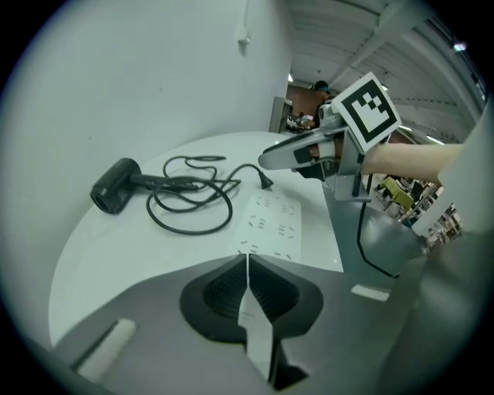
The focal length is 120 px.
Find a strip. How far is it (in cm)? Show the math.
Position in the image: (271, 224)
Endpoints: (241, 219), (301, 229)
Span in the image = √((301 − 241)² + (229 − 219)²) = 61 px
Actual span ≈ 9.2 cm
Depth = focal length × actual span / span in the image = 120 × 9.2 / 61 = 18.1 cm
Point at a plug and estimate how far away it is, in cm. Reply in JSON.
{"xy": [265, 182], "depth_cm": 26.0}
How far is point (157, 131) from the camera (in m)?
0.310
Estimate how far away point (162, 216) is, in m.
0.180
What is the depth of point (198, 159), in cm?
26.2
